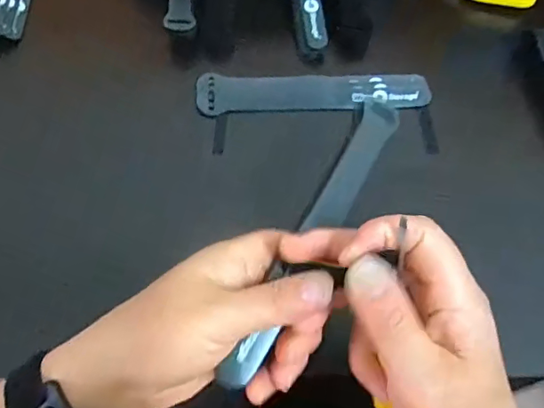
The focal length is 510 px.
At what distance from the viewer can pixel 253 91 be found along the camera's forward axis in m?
0.445

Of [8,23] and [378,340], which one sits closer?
[378,340]

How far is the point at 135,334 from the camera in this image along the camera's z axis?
254mm

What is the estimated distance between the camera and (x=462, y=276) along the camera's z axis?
0.780 feet

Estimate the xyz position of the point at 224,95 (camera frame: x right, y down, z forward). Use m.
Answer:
(-0.041, -0.094, 0.441)

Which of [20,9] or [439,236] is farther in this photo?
[20,9]

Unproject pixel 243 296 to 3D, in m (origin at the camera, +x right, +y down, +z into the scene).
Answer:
(-0.014, 0.046, 0.257)

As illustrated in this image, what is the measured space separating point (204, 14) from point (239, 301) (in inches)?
12.44

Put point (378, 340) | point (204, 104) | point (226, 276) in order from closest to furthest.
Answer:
1. point (378, 340)
2. point (226, 276)
3. point (204, 104)

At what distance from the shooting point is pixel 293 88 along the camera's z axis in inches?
17.65

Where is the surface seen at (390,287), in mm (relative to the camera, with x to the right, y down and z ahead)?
(54, 38, 235)

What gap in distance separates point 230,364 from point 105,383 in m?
0.062

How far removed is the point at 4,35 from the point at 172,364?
365mm

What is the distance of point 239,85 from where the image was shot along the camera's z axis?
0.448m

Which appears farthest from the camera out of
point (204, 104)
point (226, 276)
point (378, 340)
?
point (204, 104)

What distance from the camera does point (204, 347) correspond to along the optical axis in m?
0.253

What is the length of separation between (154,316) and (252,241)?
0.220 ft

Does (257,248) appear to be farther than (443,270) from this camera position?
Yes

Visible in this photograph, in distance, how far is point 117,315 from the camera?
0.861ft

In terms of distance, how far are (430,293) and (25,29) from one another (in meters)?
0.428

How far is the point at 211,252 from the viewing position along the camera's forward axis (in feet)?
0.904

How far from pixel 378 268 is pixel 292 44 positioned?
0.299m

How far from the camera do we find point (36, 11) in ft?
1.574
